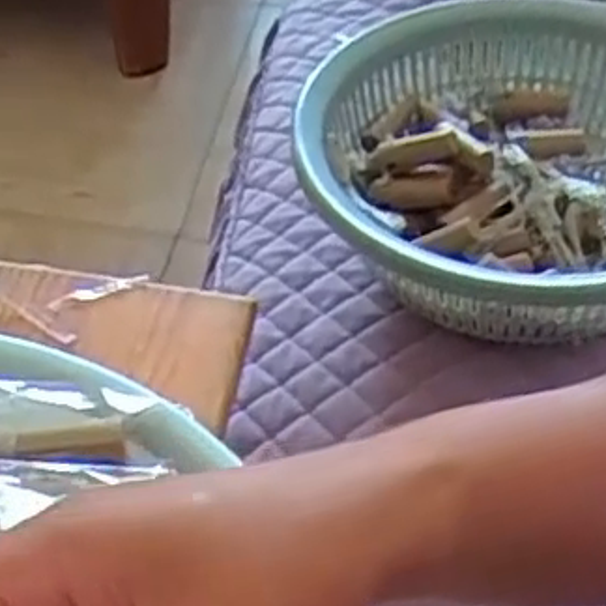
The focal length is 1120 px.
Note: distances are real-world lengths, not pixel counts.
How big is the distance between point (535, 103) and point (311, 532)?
1.831 ft

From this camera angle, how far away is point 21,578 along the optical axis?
263 mm

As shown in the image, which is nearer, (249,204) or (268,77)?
(249,204)

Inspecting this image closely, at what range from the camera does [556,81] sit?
30.62 inches

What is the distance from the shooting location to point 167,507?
0.897ft

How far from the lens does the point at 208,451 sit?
16.88 inches

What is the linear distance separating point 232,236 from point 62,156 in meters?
0.81

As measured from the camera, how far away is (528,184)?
0.69m

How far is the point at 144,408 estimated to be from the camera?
427 millimetres

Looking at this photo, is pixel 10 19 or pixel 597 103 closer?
pixel 597 103

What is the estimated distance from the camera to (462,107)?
0.76m

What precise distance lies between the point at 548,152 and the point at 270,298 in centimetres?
20.2

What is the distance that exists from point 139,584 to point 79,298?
37.0cm

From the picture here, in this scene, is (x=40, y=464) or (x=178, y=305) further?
(x=178, y=305)

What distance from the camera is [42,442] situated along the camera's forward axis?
1.352ft

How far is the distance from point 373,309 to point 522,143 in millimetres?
140

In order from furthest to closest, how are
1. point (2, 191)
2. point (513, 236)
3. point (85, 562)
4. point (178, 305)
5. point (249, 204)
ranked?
point (2, 191)
point (249, 204)
point (513, 236)
point (178, 305)
point (85, 562)

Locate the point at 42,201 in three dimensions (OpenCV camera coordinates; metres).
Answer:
(-0.346, -0.133, 1.519)

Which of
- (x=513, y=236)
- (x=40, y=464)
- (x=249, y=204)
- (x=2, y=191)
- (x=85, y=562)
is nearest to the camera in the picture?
(x=85, y=562)

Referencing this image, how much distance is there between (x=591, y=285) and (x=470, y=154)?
142 mm

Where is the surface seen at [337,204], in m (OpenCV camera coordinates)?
(0.020, -0.055, 0.645)

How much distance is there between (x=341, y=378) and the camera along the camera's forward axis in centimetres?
69.6

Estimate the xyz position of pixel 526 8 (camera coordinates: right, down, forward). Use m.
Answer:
(0.151, -0.197, 0.780)
